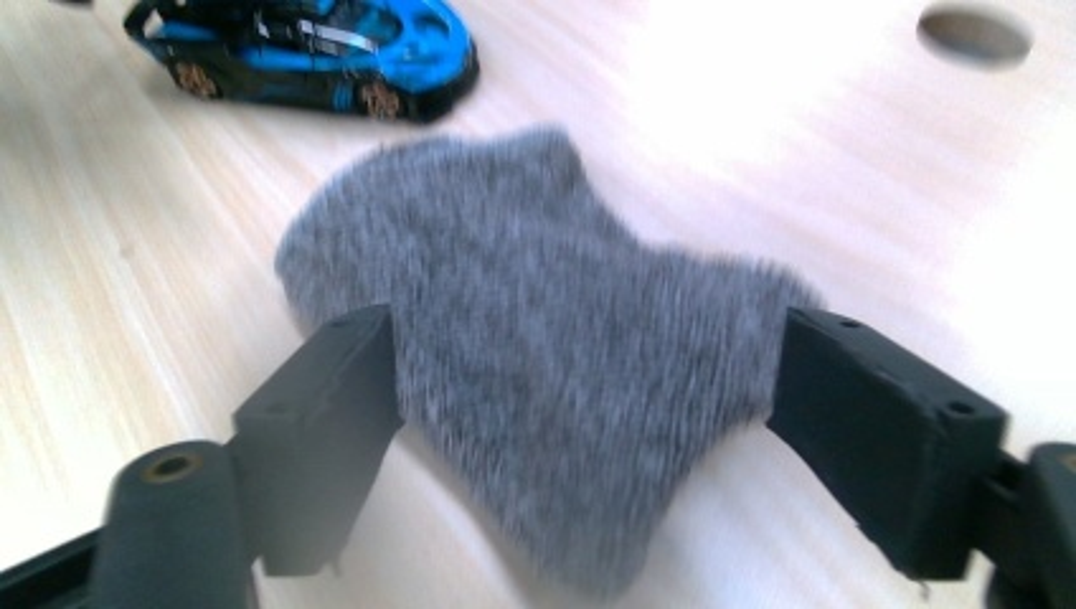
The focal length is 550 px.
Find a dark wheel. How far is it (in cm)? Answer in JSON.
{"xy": [191, 79], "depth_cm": 25.0}
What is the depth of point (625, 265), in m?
0.189
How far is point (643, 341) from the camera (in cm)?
17.1
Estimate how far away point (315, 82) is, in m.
0.235
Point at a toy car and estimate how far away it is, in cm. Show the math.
Location: (374, 57)
Edge pixels: (161, 60), (475, 60)
Apparent span = 475 − 161 = 314 px
Real span ≈ 14.1 cm
Depth = focal length × real span ÷ apparent span = 550 × 14.1 ÷ 314 = 24.7 cm
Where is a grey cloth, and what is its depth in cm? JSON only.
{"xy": [587, 346], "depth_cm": 17.1}
